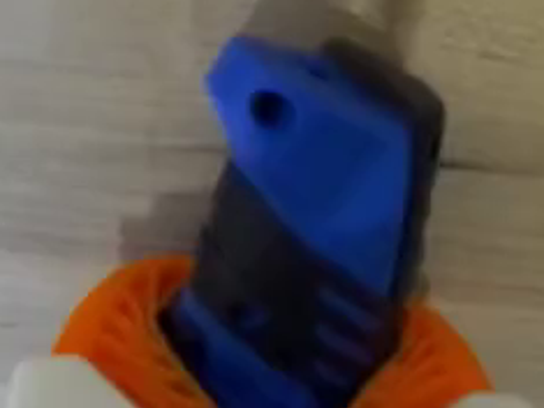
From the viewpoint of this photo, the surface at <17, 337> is 20.5 cm away.
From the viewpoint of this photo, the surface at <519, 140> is 18.3 cm away.
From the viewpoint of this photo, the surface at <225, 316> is 17.8 cm away.
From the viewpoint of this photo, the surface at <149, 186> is 18.8 cm away.
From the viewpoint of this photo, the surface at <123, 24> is 17.3 cm away.
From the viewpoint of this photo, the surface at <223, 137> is 18.4 cm away.
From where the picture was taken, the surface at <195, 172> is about 18.7 cm away.
